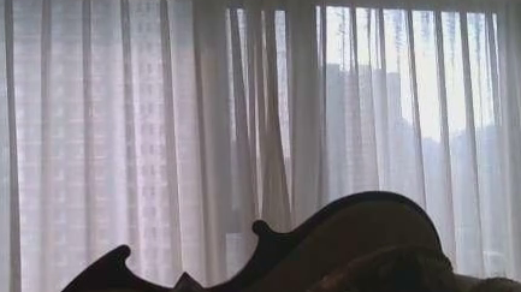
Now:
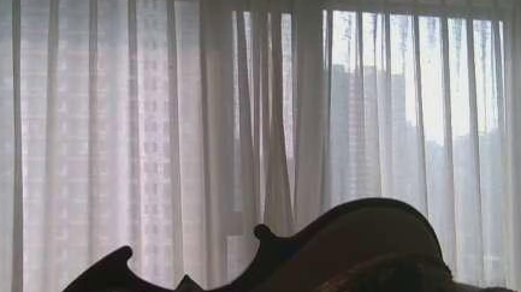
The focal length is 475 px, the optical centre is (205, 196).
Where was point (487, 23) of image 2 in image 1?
[481, 15]
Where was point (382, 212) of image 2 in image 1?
[380, 205]
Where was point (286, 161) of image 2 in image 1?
[284, 158]
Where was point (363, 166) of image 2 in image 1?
[361, 161]
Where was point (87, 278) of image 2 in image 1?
[85, 278]
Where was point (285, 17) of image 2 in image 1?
[279, 14]
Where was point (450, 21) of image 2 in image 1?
[443, 14]
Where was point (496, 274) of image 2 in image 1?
[496, 265]
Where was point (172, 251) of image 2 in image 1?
[171, 250]
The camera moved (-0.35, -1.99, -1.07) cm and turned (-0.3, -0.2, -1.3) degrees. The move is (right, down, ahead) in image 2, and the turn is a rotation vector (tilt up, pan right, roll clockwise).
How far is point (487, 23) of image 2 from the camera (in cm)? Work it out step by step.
In image 1: (481, 15)
Lens distortion: small
Corrected for the turn = (481, 15) rotated by (0.3, 0.2, 1.3) degrees = (488, 18)
Shift in y = 18 - 23 = -5 px, too small to triangulate
Depth ≈ 281.0 cm
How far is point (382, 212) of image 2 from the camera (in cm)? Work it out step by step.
In image 1: (380, 205)
Lens distortion: small
Corrected for the turn = (380, 205) rotated by (0.3, 0.2, 1.3) degrees = (382, 207)
Shift in y = 207 - 212 = -5 px, too small to triangulate
Depth ≈ 197.8 cm
